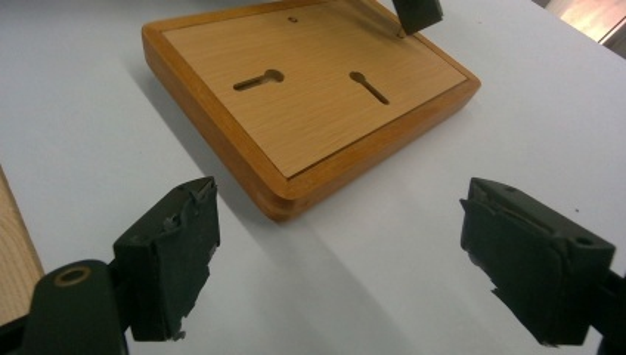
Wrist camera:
Estimate how far from the lens point 471,139 is.

That's 207 millimetres.

Report the depth value at point 52,187.

Its depth is about 129 millimetres.

If you stretched a string from point 223,157 straight to point 329,302, how long would it be?

Best guess: 79 millimetres.

For point 393,299 and point 61,18, whose distance to the camera is larger?

Point 61,18 is more distant.

What's the camera depth reading for point 223,157?

Approximately 148 millimetres.

What's the camera depth reading for point 329,302?

I'd say 130 millimetres.

What's the distance from my viewpoint to point 332,326?

Roughly 126 millimetres.

